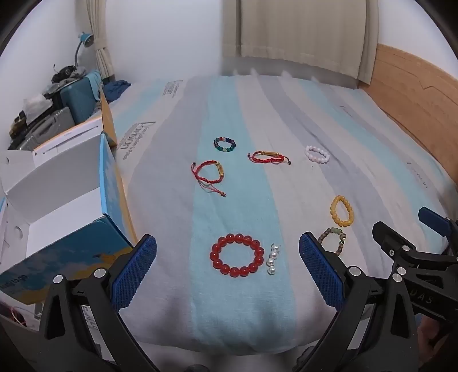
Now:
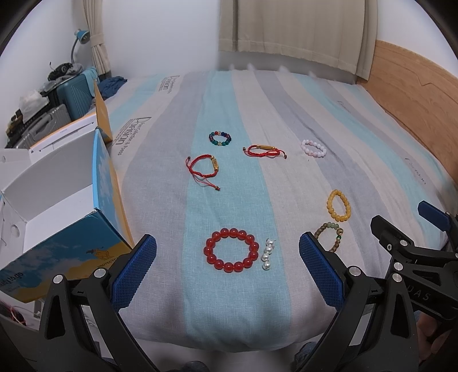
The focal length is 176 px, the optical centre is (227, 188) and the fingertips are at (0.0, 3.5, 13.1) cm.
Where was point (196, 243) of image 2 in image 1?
[203, 249]
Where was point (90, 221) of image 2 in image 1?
[98, 226]
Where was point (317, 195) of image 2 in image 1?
[320, 201]
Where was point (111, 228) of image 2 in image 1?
[119, 233]
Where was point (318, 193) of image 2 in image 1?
[322, 198]
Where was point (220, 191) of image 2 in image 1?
[226, 197]
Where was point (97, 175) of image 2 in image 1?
[104, 180]
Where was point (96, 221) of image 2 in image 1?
[105, 226]
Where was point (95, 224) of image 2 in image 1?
[103, 229]
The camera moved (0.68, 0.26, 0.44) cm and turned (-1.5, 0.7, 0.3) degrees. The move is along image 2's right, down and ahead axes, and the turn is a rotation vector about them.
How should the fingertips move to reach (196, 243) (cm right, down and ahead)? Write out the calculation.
Same point in image 1: (203, 249)
Lens distortion: small
Corrected for the turn = (203, 249) rotated by (1.5, -0.7, -0.3) degrees = (201, 244)
Disparity in x = 201 - 196 = 5 px, too small to triangulate
Depth by eye ~ 24.5 cm
Right of the camera ~ -4.6 cm
Down from the camera ~ 8.1 cm
Offset = (right, down, depth) - fingertips = (-4.6, 8.1, 24.5) - (0.0, 3.5, 13.1) = (-4.6, 4.6, 11.4) cm
Between the fingers? no
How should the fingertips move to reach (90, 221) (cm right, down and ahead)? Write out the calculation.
Same point in image 1: (98, 226)
Lens distortion: too large to triangulate
Depth by eye ~ 13.9 cm
Right of the camera ~ -14.2 cm
Down from the camera ~ 3.4 cm
Offset = (right, down, depth) - fingertips = (-14.2, 3.4, 13.9) - (0.0, 3.5, 13.1) = (-14.2, -0.1, 0.8) cm
Between the fingers? no
